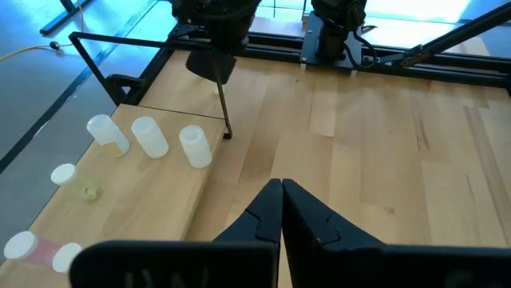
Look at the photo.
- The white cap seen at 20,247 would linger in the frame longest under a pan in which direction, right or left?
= left
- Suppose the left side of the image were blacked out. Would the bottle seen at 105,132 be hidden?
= yes
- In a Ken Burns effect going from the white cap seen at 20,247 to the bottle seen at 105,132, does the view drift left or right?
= right
